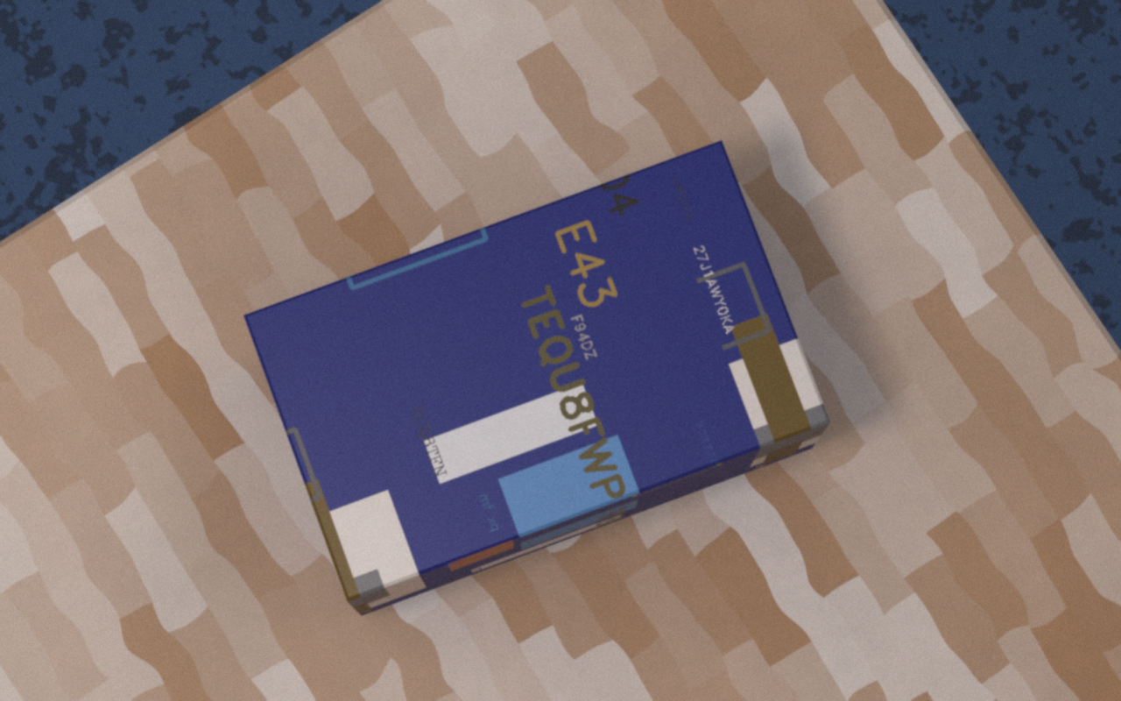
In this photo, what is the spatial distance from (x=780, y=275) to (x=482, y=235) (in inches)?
3.95

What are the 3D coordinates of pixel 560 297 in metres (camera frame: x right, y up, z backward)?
(0.000, 0.013, -0.822)

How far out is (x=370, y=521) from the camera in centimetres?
81.4

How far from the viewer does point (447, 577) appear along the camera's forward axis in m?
0.851

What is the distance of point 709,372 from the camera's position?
819 mm

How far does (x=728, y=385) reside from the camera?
2.687 feet

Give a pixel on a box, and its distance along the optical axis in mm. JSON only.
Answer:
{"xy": [538, 378], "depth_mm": 819}

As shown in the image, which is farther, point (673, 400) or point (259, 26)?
point (259, 26)

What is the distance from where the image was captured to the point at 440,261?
82.3 cm

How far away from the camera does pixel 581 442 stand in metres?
0.817

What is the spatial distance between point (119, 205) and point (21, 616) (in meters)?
0.113

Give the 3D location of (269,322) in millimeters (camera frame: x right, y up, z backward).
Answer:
(-72, 7, -821)

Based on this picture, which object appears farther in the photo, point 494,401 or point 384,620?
point 384,620

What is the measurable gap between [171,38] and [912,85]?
91.4cm

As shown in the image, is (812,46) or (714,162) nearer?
(714,162)

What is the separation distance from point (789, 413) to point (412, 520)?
0.097 metres

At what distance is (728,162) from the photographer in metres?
0.827

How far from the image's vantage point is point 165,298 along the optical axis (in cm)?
88.5
